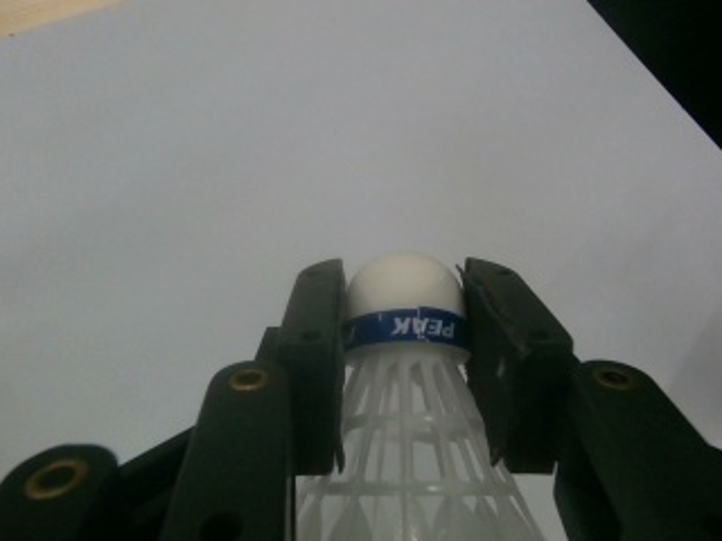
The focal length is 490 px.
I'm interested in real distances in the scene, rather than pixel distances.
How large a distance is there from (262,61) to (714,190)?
0.353m

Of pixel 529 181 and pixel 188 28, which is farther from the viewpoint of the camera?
pixel 529 181

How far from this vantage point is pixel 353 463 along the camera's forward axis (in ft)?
0.271

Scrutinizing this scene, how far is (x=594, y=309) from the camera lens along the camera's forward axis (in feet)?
1.025

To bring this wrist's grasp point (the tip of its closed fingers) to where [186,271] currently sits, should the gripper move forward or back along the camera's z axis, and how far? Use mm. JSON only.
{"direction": "forward", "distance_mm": 128}

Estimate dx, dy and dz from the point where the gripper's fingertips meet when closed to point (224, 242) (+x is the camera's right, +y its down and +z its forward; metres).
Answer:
(-0.079, -0.022, 0.139)

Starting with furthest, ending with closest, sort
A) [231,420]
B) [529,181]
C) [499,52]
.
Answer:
1. [499,52]
2. [529,181]
3. [231,420]

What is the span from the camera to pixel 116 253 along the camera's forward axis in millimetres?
234

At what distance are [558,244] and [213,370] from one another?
0.227 metres

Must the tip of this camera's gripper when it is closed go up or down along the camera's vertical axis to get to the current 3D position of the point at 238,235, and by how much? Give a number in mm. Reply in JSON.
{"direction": "up", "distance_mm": 26}

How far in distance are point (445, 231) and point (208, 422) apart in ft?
0.816

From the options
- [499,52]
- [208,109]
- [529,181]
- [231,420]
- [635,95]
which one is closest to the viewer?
[231,420]

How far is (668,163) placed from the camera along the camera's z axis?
0.378 meters

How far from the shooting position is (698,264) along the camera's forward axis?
1.157 ft

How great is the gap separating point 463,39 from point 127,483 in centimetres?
36.6

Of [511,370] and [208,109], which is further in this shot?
[208,109]

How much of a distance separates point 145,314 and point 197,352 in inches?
1.19

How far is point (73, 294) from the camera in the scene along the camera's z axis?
0.223 meters

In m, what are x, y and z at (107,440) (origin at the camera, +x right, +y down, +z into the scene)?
(-0.110, 0.073, 0.209)

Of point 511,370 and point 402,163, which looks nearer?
point 511,370

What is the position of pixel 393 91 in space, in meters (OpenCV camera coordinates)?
(0.021, -0.117, 0.320)

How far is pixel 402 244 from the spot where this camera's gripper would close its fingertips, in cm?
17.3

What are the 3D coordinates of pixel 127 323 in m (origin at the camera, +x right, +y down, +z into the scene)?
(-0.109, 0.025, 0.226)

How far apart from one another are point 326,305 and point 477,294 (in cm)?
3.0

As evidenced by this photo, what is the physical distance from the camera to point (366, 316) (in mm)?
93

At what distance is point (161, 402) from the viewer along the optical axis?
0.721 ft

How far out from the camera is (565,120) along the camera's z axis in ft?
1.178
